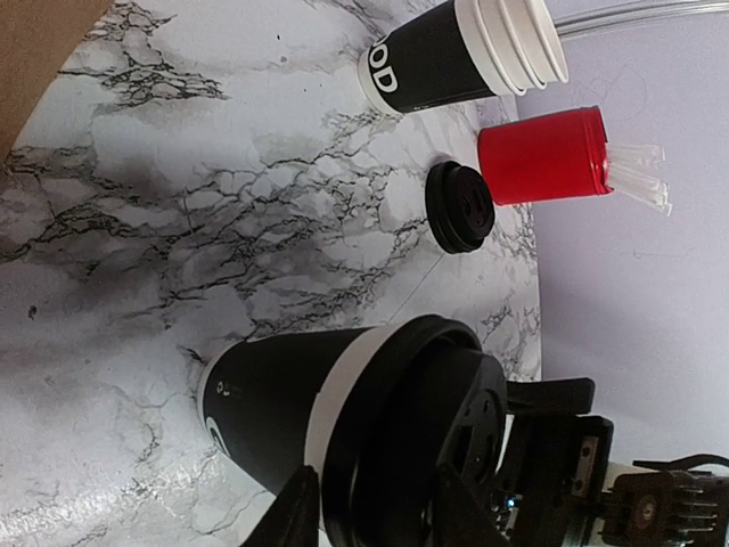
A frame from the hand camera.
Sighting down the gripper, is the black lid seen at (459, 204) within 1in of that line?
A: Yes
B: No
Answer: B
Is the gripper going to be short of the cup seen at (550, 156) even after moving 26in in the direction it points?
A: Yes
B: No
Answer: B
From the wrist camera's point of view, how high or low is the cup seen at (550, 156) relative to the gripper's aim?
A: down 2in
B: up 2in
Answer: B
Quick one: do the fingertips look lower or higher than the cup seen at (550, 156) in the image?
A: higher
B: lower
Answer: B
